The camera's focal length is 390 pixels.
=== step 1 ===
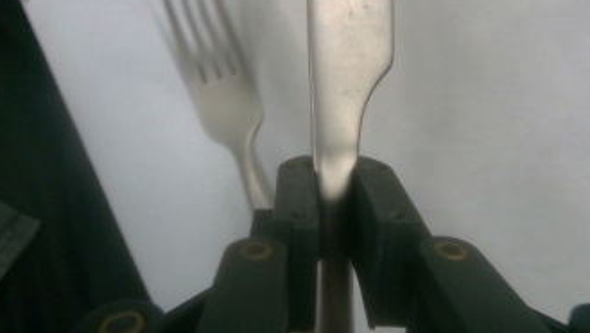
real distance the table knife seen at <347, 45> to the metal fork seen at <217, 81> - 7.2 cm
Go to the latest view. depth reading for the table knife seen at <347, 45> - 9.2 cm
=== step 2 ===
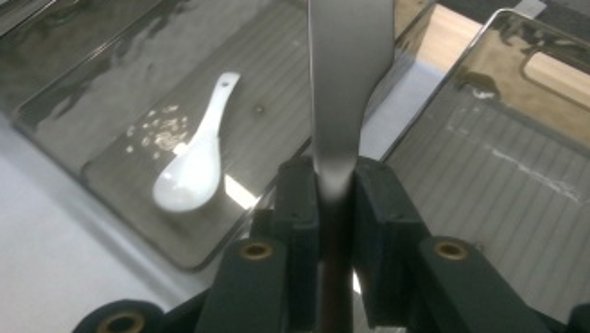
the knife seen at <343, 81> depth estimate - 9.2 cm
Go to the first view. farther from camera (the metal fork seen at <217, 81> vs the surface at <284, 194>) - the metal fork seen at <217, 81>
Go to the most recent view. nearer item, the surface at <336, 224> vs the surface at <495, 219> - the surface at <336, 224>
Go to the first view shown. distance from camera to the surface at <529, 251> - 14.6 cm
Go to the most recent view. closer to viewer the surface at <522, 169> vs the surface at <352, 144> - the surface at <352, 144>
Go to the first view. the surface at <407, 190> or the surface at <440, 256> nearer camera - the surface at <440, 256>
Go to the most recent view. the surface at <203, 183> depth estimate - 27.0 cm
